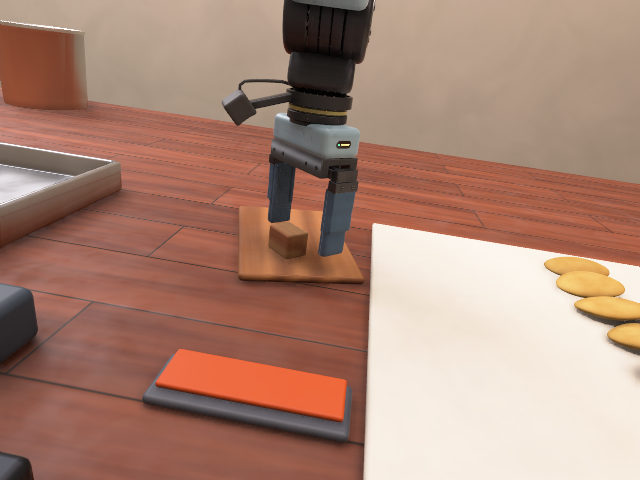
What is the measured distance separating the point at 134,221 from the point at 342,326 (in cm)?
32.8

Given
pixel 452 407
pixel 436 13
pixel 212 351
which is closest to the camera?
pixel 452 407

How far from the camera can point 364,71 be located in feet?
7.017

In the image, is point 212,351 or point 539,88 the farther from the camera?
point 539,88

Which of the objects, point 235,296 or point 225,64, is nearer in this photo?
point 235,296

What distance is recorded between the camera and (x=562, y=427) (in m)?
0.309

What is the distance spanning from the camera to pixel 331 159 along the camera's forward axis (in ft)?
1.421

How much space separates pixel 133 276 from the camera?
0.440 metres

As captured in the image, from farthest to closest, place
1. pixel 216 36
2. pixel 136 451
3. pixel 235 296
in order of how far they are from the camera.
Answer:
pixel 216 36, pixel 235 296, pixel 136 451

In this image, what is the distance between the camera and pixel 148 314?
15.10 inches

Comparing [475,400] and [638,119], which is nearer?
[475,400]

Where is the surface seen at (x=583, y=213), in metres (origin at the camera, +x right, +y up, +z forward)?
(0.551, 0.055, 0.906)

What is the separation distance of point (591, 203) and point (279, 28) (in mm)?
1679

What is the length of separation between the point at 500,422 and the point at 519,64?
84.44 inches

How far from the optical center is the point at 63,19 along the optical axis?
2.223 meters

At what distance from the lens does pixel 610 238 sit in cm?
76.9

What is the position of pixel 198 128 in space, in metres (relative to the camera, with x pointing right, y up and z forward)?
(-0.345, 0.316, 1.229)

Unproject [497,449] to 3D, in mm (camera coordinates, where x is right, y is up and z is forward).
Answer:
(116, -137, 283)

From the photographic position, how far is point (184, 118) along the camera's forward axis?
1.353 metres

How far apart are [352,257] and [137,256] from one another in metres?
0.247

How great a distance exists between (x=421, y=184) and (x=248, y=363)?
72.5 centimetres

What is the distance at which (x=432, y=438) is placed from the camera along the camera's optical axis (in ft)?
0.934

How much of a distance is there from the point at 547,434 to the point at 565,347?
5.22 inches
